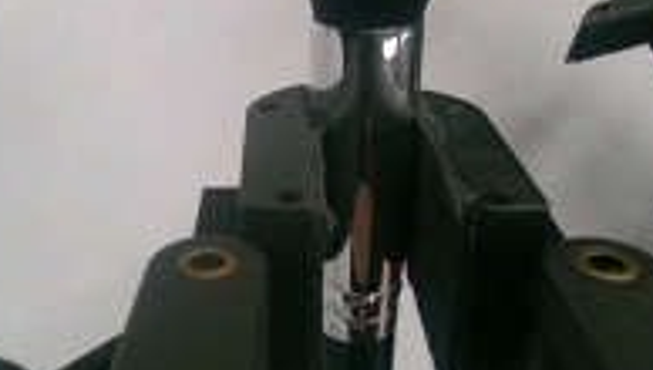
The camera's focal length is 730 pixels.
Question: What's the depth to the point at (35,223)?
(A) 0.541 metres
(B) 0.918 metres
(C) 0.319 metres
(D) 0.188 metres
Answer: D

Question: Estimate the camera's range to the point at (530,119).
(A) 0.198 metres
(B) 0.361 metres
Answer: B

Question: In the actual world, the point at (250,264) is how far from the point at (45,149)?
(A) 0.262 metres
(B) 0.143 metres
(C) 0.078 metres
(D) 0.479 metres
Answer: B

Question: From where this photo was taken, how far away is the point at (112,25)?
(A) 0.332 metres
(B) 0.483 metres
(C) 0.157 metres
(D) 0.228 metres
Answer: D

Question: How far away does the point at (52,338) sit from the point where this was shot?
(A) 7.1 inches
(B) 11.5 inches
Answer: A

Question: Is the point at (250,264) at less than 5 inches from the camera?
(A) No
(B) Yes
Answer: B

